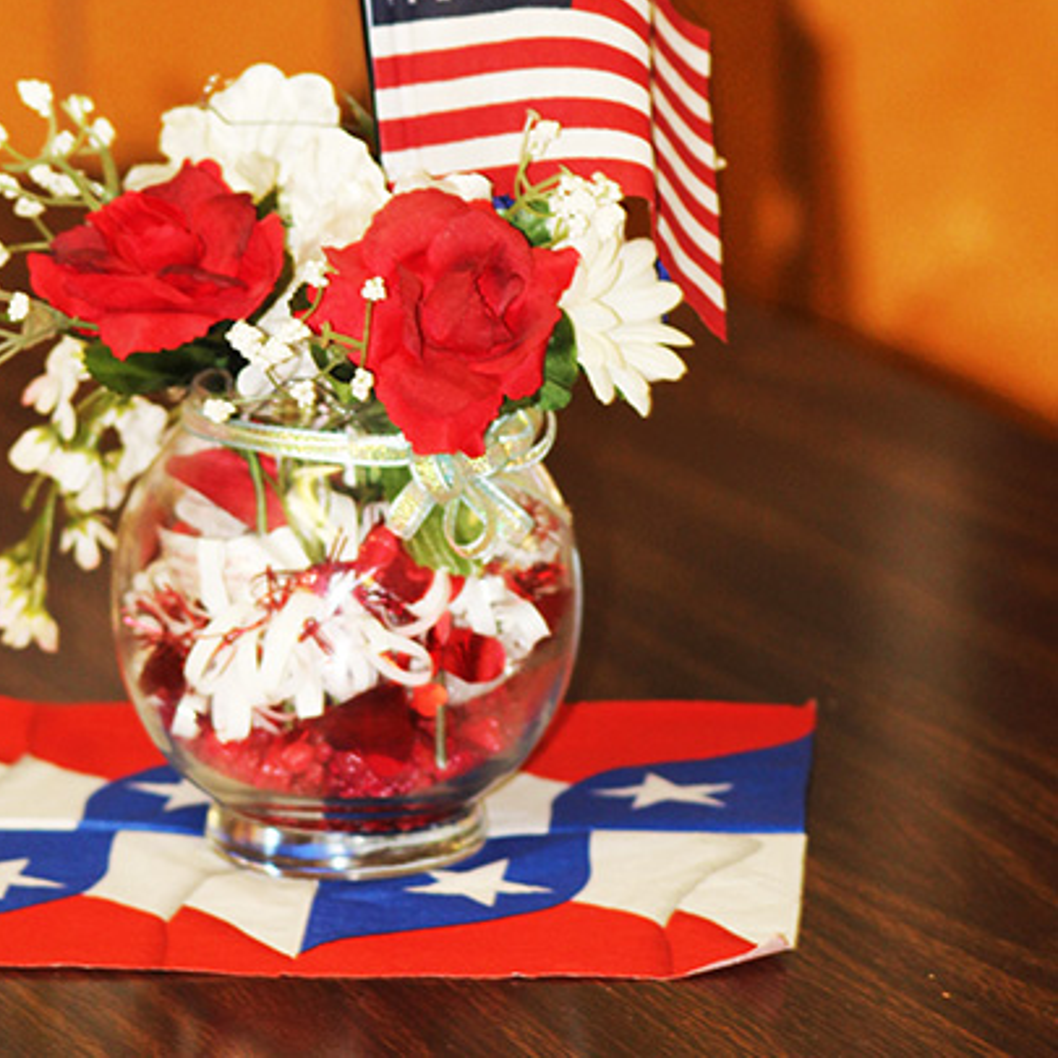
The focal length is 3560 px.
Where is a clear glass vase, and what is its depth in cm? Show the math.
Position in the image: (343, 628)
Opposite edges: (202, 382), (463, 852)
Apparent size = √((463 − 202)² + (852 − 382)²) = 538 px
Actual size ≈ 14.0 cm
Depth = focal length × actual size ÷ apparent size = 3560 × 14.0 ÷ 538 = 92.6 cm
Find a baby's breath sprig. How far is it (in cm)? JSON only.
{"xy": [32, 202], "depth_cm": 92.4}
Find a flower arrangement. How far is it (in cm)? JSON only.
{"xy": [291, 325], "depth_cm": 87.8}
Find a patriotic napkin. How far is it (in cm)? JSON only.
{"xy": [163, 897], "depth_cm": 95.1}
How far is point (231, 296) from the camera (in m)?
0.88
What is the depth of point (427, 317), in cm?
85.7
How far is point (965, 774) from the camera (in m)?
1.01
